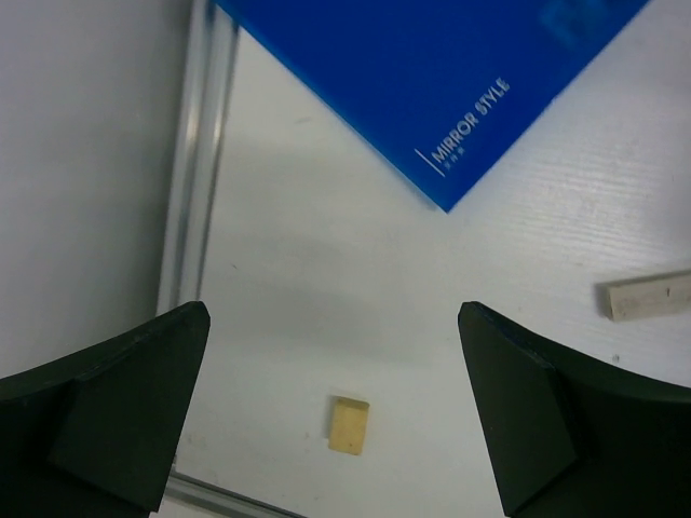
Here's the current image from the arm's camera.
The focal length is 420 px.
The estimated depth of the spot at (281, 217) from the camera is 270 mm.
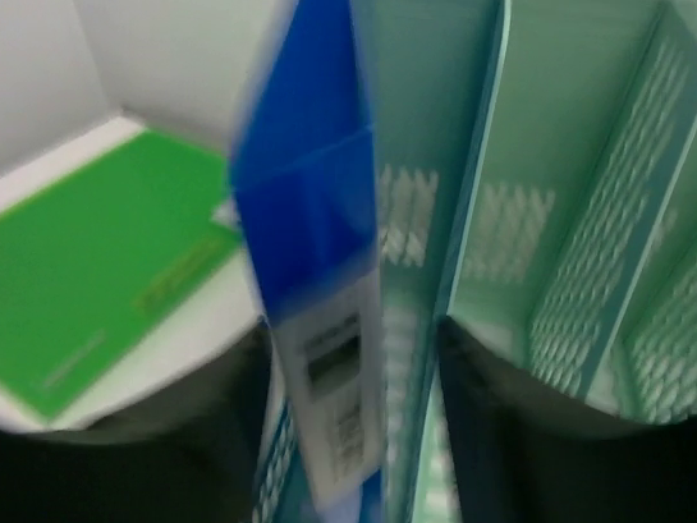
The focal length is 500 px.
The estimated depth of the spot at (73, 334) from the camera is 409 mm.
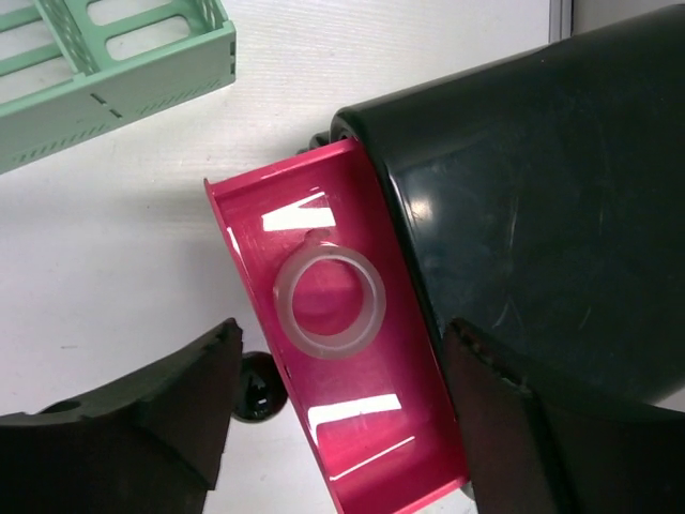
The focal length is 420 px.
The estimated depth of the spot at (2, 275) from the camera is 280 mm.
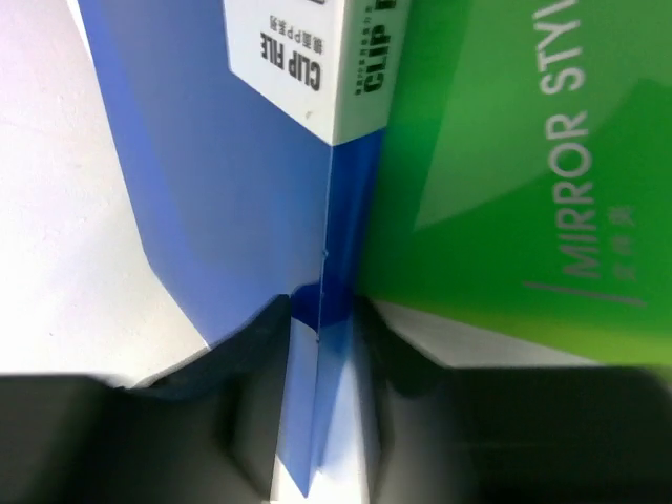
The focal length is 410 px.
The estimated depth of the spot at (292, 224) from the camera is 130 mm.
